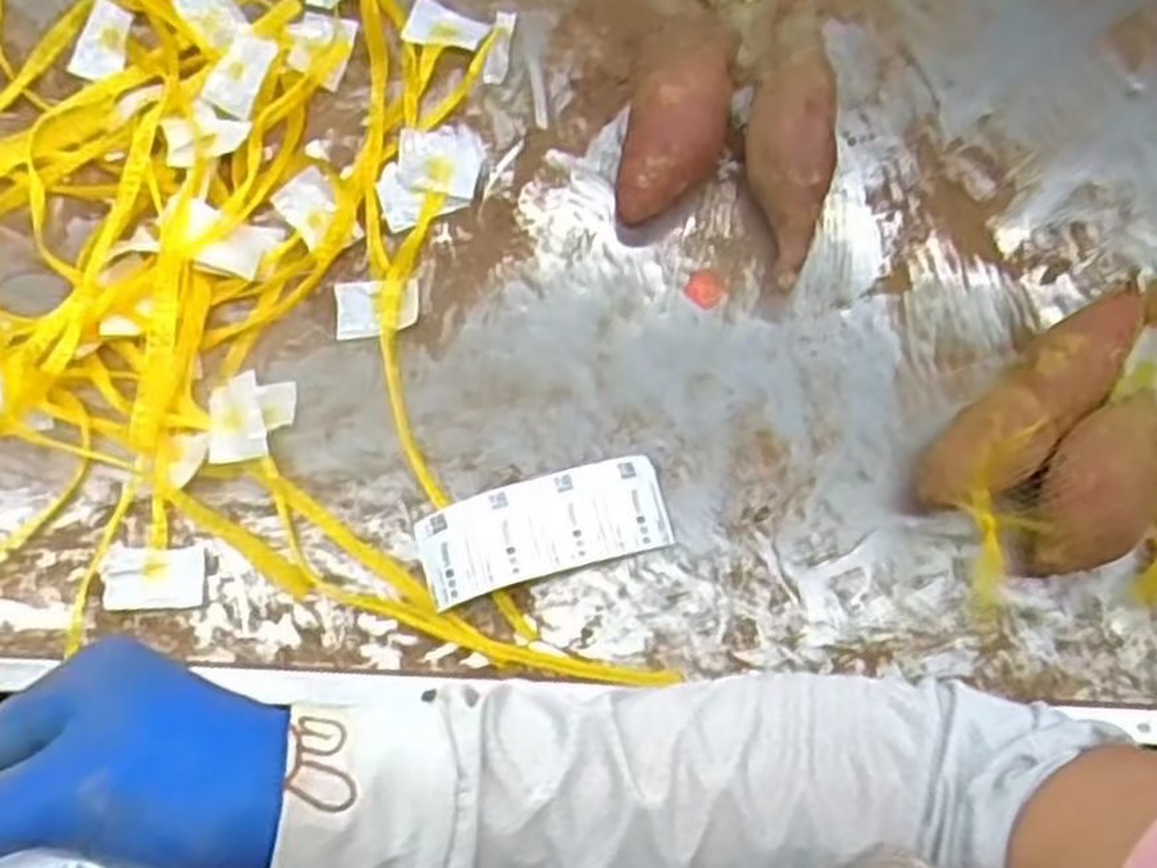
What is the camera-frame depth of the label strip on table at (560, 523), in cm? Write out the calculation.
Edges: (422, 564), (663, 495)
Actual size across the view ≈ 15.1 cm
Size in pixels = √((663 − 422)² + (564 − 495)²) = 251 px
Focal length ≈ 1010 px
Distance = focal length × actual size ÷ size in pixels = 1010 × 15.1 ÷ 251 = 60.8 cm
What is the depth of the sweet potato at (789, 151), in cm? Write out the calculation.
Edges: (789, 51), (789, 289)
Actual size across the view ≈ 15.3 cm
Size in pixels = 289 − 51 = 238 px
Distance = focal length × actual size ÷ size in pixels = 1010 × 15.3 ÷ 238 = 64.9 cm
